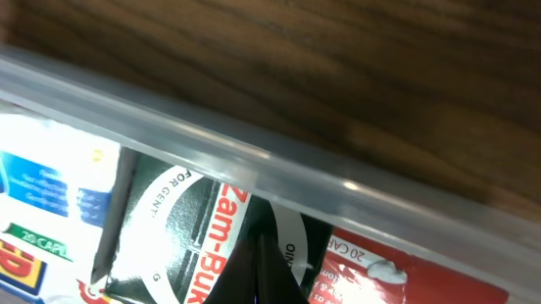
[INFO] the spot at pixel (534,210) depth (from camera): 13 centimeters
[INFO] distance between the spot at pixel (425,69) and the spot at pixel (534,210): 7 centimeters
[INFO] camera depth of the spot at pixel (77,178): 10 centimeters
[INFO] the spot at pixel (449,189) camera depth: 14 centimeters
[INFO] camera-to-spot at pixel (459,162) distance: 13 centimeters
[INFO] the spot at pixel (530,45) distance from viewpoint: 13 centimeters
